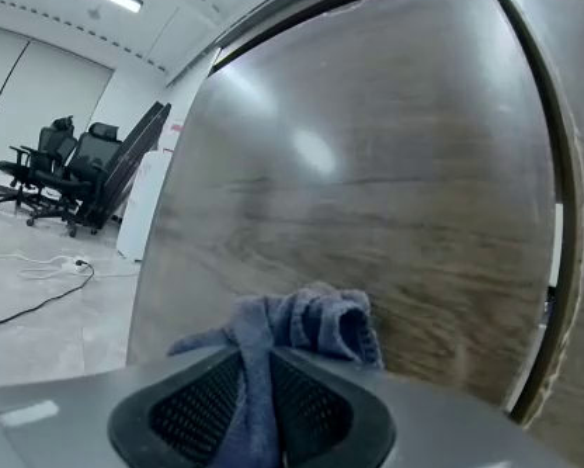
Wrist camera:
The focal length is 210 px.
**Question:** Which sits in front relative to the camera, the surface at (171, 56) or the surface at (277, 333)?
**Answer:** surface at (277, 333)

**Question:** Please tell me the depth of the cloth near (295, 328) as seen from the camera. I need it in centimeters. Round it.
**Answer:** 10

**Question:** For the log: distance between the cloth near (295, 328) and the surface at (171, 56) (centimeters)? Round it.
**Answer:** 404

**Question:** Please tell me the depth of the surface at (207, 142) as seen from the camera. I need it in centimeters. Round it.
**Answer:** 21

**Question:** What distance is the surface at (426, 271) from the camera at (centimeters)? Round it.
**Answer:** 8

